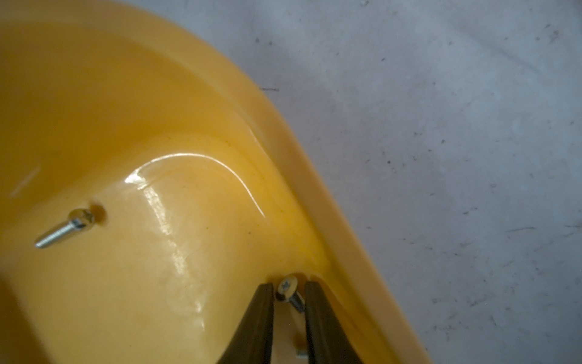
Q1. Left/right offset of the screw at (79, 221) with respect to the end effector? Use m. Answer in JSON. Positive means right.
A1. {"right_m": -0.090}

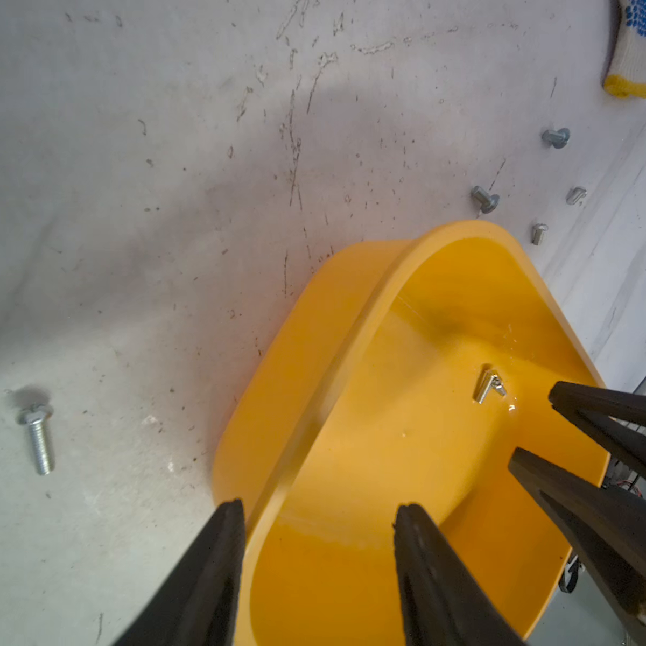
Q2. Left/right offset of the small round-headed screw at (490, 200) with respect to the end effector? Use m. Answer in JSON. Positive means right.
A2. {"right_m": 0.097}

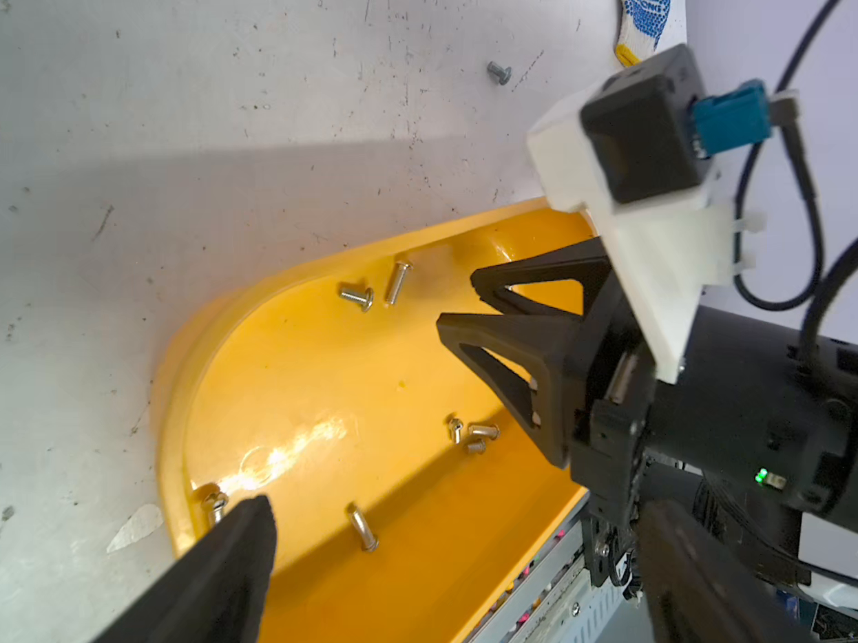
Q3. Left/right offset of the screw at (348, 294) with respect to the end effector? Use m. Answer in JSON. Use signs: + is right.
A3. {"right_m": -0.056}

